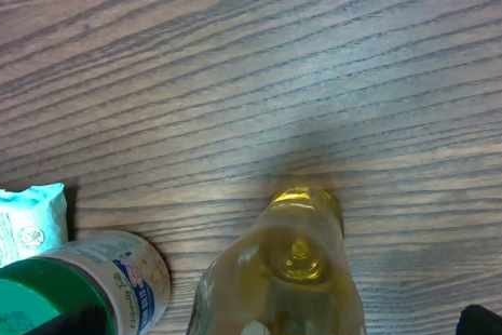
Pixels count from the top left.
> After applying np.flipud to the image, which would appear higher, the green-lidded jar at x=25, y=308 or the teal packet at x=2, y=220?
The green-lidded jar.
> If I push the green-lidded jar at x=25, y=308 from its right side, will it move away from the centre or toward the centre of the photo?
Away from the centre.
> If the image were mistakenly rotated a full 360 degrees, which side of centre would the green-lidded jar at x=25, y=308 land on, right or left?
Left.
